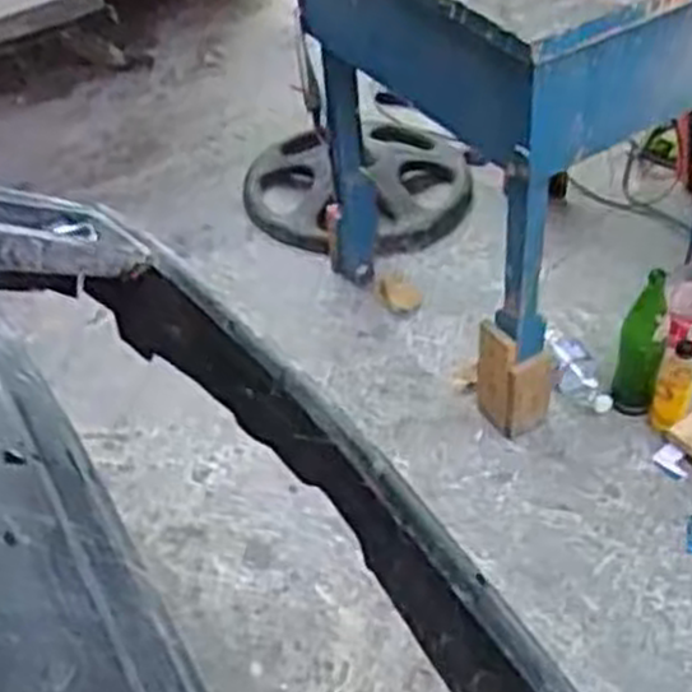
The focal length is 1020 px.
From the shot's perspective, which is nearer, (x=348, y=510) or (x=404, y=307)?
(x=348, y=510)

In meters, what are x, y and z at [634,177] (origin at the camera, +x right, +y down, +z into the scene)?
(0.680, -0.397, 2.361)

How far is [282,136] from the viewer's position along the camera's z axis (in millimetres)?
2355

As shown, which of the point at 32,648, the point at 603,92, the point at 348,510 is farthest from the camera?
the point at 603,92

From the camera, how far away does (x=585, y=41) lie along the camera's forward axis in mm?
1208

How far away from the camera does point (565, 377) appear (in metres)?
1.771

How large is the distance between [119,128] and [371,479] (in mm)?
2133

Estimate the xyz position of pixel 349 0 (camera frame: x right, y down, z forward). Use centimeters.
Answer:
(0.8, -50.6, 151.4)

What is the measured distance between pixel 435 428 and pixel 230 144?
103.2 cm

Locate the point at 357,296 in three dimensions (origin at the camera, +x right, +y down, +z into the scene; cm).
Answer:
(2.4, -9.6, 199.4)

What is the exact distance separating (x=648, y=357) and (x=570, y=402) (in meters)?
0.173

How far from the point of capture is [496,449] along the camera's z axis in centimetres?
168.0

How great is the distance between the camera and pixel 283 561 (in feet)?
5.126

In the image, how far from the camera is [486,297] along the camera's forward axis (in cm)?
207.2

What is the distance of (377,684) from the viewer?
4.599ft

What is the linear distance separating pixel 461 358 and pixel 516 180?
56.1 cm

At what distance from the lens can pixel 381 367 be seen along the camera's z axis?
6.044 ft

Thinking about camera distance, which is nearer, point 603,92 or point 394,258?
point 603,92

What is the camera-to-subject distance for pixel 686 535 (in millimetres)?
1538

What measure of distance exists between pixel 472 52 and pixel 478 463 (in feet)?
2.248

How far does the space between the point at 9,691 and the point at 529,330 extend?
4.113ft

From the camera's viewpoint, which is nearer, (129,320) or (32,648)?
(32,648)

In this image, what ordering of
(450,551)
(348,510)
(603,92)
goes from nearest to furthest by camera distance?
(450,551) < (348,510) < (603,92)
